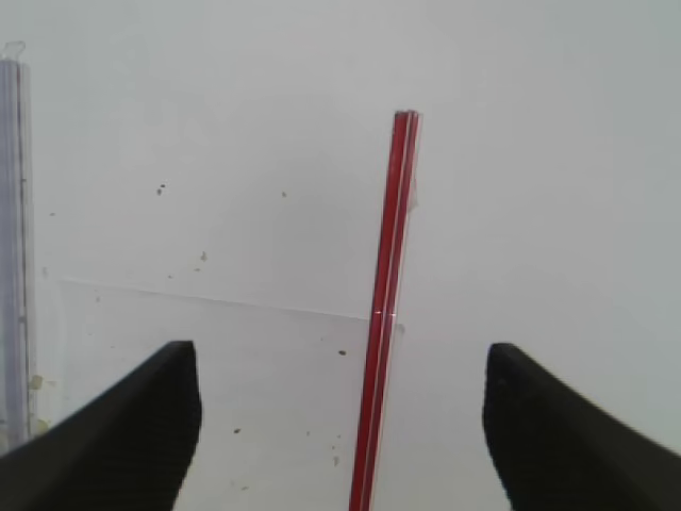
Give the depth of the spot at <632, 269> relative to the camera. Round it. Roughly 25 centimetres from the viewpoint.
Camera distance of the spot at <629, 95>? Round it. 23 centimetres or so.
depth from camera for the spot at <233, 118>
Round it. Looks like 22 centimetres.
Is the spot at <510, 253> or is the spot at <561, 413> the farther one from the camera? The more distant is the spot at <510, 253>.
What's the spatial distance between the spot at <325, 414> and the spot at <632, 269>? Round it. Estimated: 16 centimetres.
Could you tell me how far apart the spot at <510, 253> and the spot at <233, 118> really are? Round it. Straight line: 14 centimetres.
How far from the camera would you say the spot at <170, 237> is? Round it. Close to 23 centimetres.
